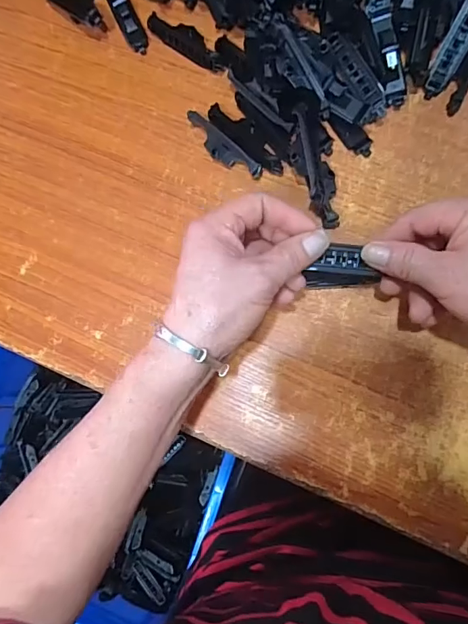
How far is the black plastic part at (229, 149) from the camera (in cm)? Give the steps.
Edges: (186, 115), (259, 178)
Physical size ≈ 8.2 cm
Size in the image = √((259 - 186)² + (178 - 115)²) = 96 px
Focal length ≈ 450 px
Depth = focal length · physical size / size in the image = 450 · 8.2 / 96 = 38.4 cm
